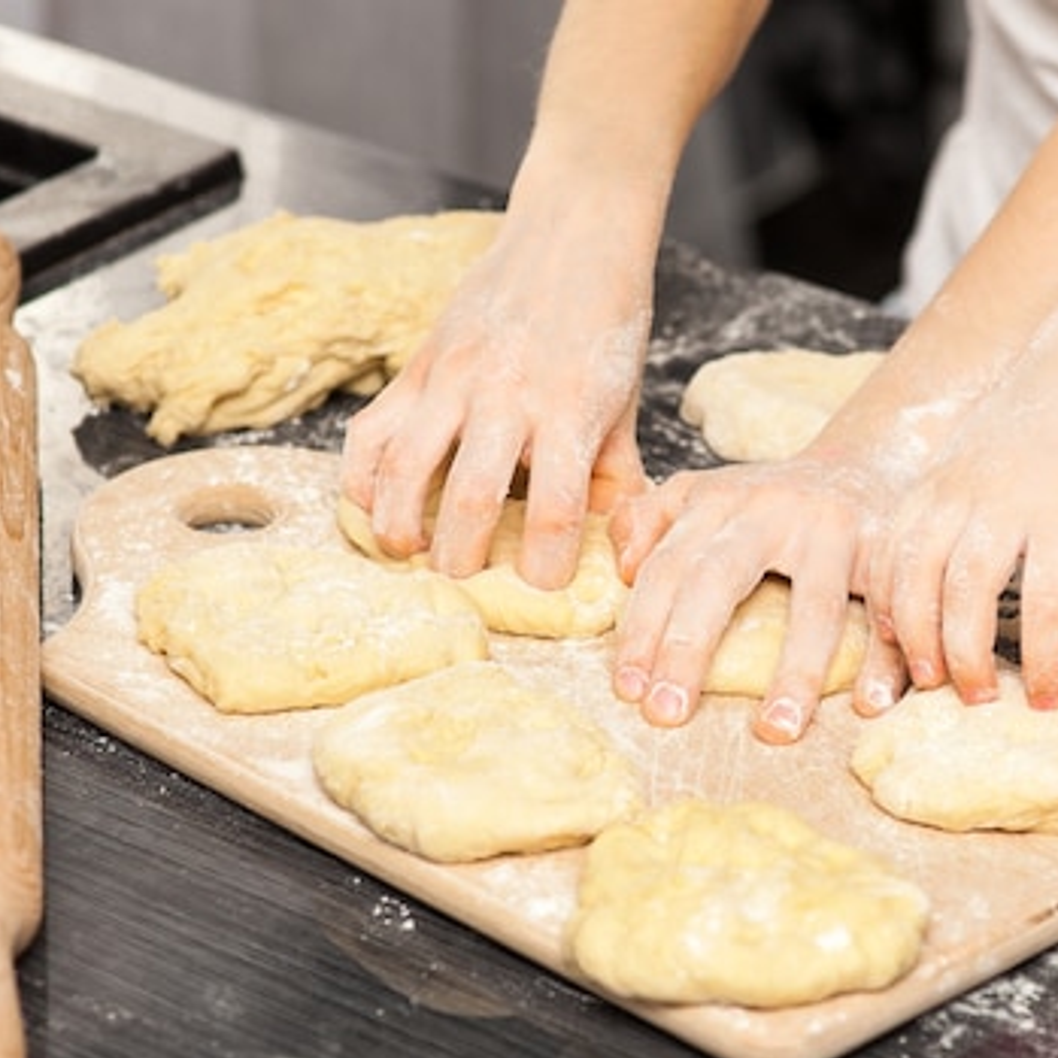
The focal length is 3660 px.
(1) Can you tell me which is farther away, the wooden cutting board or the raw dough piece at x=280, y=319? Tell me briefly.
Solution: the raw dough piece
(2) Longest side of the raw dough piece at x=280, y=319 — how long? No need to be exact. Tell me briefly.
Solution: Looks like 0.2 metres.
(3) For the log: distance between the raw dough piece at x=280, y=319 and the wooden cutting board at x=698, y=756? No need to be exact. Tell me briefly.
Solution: roughly 0.4 metres
